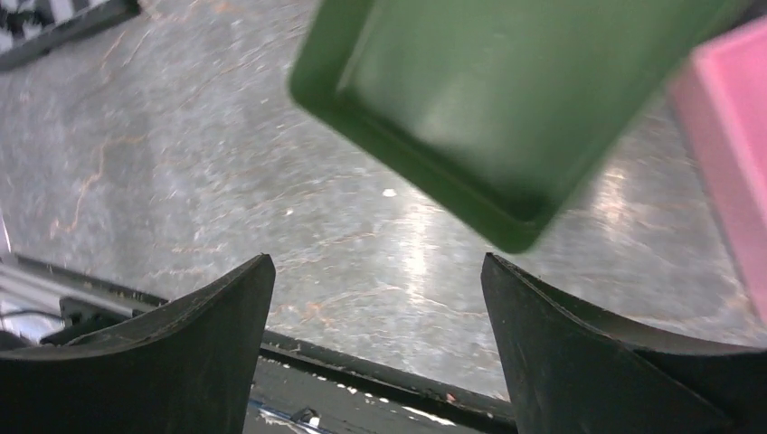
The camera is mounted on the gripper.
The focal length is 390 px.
When the green tray located at column 406, row 173 is moved to the pink tray located at column 727, row 164, does it go right or left in the photo?
A. right B. left
A. right
Would a 3 cm advance along the gripper axis move the fingertips beyond the level of the pink tray located at column 727, row 164?
A. No B. Yes
A. No
If the pink tray located at column 727, row 164 were pushed to the green tray located at column 406, row 173, would it move closer to the viewer or farther from the viewer?
A. closer B. farther
B. farther
